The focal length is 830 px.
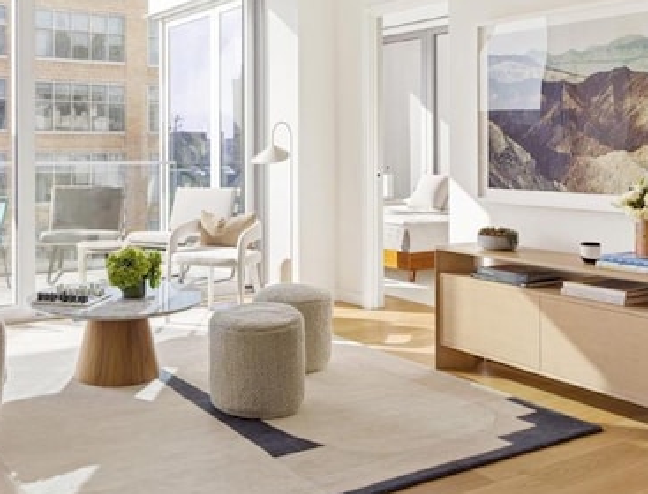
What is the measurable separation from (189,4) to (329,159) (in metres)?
1.61

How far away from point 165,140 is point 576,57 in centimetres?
316

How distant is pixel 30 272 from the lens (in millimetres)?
5421

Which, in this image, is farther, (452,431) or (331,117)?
(331,117)

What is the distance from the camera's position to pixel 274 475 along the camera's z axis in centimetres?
292

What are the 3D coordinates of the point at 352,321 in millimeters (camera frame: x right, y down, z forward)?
(181, 491, 5520)

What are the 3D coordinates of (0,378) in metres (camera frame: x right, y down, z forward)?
(-1.11, 0.45, 2.80)

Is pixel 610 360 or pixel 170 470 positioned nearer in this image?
pixel 170 470

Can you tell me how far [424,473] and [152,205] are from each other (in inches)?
144

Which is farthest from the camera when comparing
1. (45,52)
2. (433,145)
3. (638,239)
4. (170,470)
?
(433,145)

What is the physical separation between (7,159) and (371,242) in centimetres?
257

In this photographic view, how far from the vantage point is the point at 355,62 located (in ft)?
19.4

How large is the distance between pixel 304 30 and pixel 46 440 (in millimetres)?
3716

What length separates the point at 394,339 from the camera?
5.05 m

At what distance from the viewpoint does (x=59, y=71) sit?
18.0 feet

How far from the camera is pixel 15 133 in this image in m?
5.31

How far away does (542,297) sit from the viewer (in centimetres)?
388

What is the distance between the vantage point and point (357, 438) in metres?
3.31

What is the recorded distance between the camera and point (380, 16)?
5.74 metres

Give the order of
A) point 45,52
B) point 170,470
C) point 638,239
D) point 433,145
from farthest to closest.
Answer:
1. point 433,145
2. point 45,52
3. point 638,239
4. point 170,470

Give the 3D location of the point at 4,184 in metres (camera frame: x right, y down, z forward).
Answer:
(-2.13, -0.42, 5.34)

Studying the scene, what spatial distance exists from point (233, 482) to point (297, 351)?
78 centimetres

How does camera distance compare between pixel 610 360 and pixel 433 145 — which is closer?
pixel 610 360
